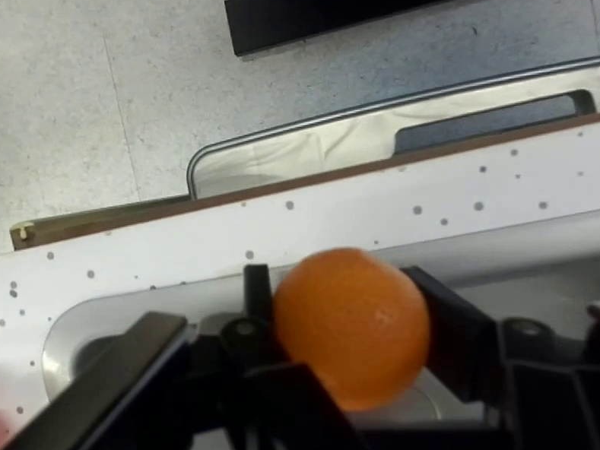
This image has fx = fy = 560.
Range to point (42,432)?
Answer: Along the camera's viewing axis, point (42,432) is 86 mm out.
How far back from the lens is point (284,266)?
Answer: Along the camera's viewing axis, point (284,266) is 193 mm out.
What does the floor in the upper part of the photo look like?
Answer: The floor is pale and speckled, with thin seams that suggest tiles.
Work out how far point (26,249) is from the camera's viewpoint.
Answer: The z-distance from the camera to point (26,249) is 206 mm.
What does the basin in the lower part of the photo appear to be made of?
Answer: It appears to be made of smooth grey metal, such as stainless steel.
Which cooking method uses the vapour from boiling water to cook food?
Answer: Steaming.
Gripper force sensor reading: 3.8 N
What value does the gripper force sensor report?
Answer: The gripper force sensor reports 3.8 N.
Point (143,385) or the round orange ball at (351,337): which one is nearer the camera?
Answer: Between the round orange ball at (351,337) and point (143,385), the nearer to the camera turns out to be point (143,385).
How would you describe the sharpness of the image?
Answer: Somewhat soft and slightly blurry.
